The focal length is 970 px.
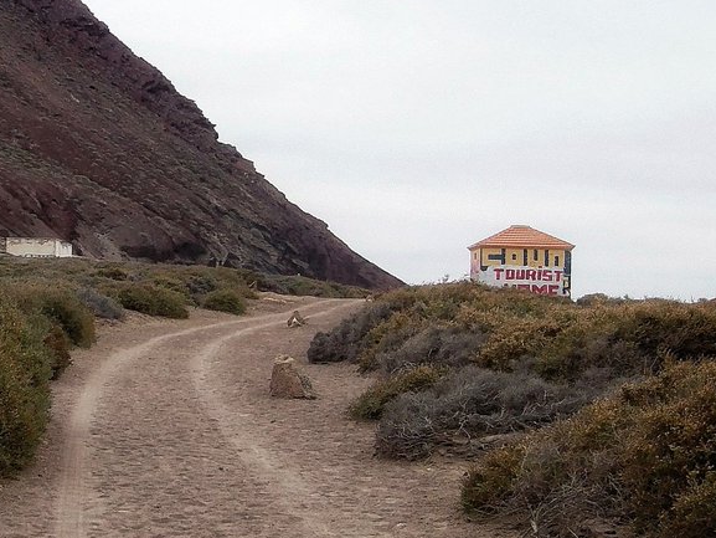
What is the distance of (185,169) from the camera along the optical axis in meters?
78.4

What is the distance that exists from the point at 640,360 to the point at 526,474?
16.0ft

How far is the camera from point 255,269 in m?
71.5

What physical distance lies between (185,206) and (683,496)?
66.8 metres

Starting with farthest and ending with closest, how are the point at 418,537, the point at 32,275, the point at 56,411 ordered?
the point at 32,275 → the point at 56,411 → the point at 418,537

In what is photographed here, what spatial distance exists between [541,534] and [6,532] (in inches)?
177

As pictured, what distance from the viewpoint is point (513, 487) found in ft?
28.9

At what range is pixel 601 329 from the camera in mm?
14123

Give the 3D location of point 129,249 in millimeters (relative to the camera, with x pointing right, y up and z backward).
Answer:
(-15105, 1341, -62703)

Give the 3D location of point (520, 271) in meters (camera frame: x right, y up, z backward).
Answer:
(7.32, -0.16, -45.99)

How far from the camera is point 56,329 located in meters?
18.9

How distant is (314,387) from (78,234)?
46.7m

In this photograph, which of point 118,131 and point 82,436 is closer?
point 82,436

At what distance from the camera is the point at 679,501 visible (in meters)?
7.00

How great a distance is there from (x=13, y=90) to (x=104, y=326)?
5121 centimetres

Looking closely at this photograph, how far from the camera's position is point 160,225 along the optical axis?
66.8 m

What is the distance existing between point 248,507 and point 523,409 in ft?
12.7

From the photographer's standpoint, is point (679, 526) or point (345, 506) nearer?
point (679, 526)

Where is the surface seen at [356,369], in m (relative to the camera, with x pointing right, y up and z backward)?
(-0.05, -2.07, -19.90)

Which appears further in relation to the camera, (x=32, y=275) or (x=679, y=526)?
(x=32, y=275)

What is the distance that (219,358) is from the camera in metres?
22.0

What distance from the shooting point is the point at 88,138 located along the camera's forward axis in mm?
72241

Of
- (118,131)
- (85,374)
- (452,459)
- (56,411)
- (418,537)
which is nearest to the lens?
(418,537)
